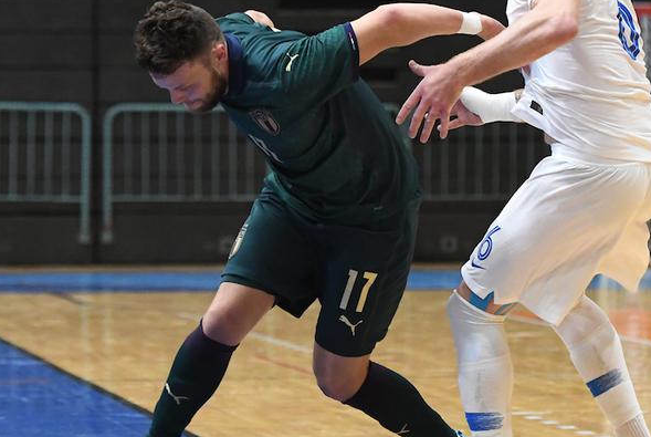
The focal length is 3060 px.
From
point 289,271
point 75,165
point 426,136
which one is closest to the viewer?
point 426,136

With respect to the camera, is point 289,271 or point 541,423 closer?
point 289,271

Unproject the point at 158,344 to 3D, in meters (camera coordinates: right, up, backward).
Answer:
(-0.97, -0.73, -17.78)

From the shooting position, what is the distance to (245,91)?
8034 mm

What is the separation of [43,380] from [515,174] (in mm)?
17944

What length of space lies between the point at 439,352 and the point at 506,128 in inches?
607

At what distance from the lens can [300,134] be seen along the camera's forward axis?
817cm

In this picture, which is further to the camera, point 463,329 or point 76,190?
point 76,190

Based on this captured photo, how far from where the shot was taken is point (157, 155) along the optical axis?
31877 mm

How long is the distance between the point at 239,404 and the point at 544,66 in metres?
4.93

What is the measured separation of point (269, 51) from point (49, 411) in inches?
203

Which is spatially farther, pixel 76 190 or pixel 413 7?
pixel 76 190

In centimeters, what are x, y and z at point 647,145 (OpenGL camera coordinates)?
(93, 21, -879)

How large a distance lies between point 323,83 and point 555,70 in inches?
38.5

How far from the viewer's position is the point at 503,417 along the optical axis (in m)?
8.59

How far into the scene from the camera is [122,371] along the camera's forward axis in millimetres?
15508

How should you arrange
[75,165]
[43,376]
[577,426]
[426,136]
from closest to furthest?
[426,136], [577,426], [43,376], [75,165]

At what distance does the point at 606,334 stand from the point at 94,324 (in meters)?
11.3

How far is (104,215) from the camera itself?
31643 millimetres

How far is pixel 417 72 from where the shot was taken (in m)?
8.13

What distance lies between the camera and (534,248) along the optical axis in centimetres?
852

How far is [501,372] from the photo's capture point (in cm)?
859

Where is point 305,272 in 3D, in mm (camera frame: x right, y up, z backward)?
(-56, -154, -8679)
